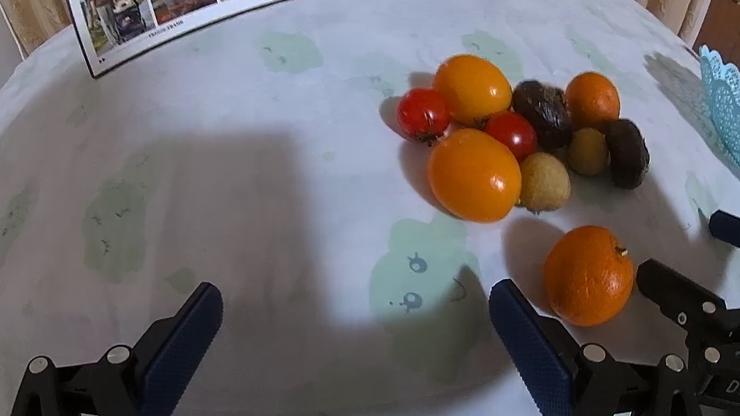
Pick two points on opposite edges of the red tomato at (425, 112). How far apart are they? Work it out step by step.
Physical span: about 2.5 cm
Edge pixels: (400, 126), (445, 103)
Apparent span = sqrt((445 - 400)^2 + (126 - 103)^2) = 51 px
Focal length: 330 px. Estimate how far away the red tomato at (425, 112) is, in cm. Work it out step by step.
Distance = focal length * physical span / apparent span = 330 * 2.5 / 51 = 16.2 cm
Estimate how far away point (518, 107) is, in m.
0.148
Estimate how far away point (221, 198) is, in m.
0.147
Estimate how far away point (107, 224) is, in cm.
13.9
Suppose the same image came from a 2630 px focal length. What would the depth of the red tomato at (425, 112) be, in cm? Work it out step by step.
Distance = focal length * physical span / apparent span = 2630 * 2.5 / 51 = 128.9 cm
